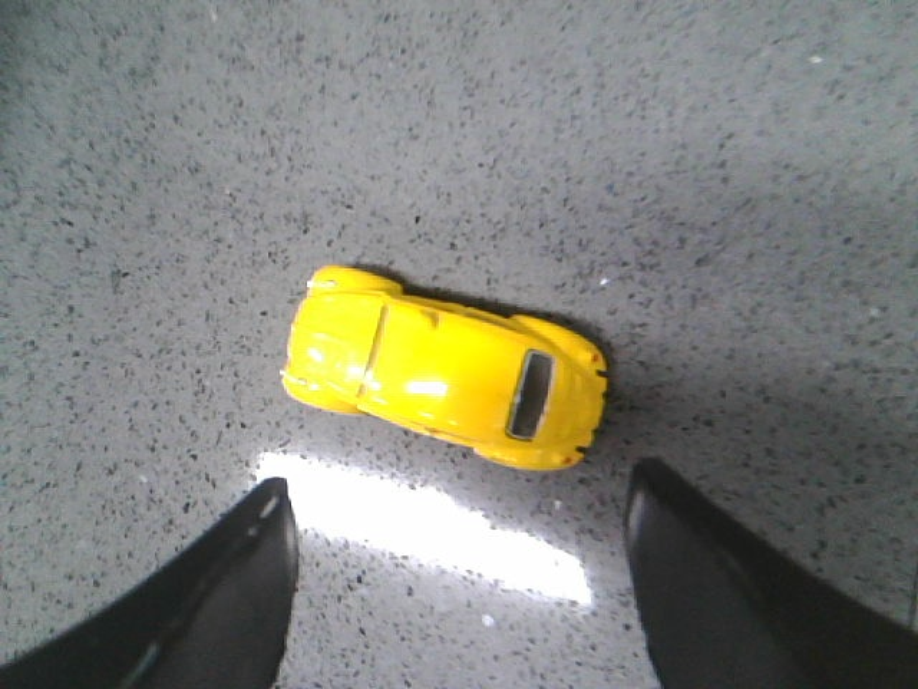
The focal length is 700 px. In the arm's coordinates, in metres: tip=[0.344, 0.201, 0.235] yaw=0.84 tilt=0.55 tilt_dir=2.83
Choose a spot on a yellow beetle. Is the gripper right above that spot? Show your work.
Yellow beetle: at (508, 388)
Where the gripper would land: (561, 473)
Gap right in the picture ≈ -0.010 m
Gap up in the picture ≈ 0.027 m
Picture right, in the arm's axes = (cos(yaw), sin(yaw)) = (cos(0.84), sin(0.84)) = (0.667, 0.745)
Picture up, in the arm's axes = (-sin(yaw), cos(yaw)) = (-0.745, 0.667)
Move = gap right × picture right + gap up × picture up = -0.010 × (0.667, 0.745) + 0.027 × (-0.745, 0.667) = (-0.027, 0.011) m
Target = tip + move = (0.344, 0.201) + (-0.027, 0.011) = (0.317, 0.212) m
Length of the move = √((-0.027)² + 0.011²) = 0.029 m
Lined up (within 0.02 m)? 0.029 ≥ 0.02, so no
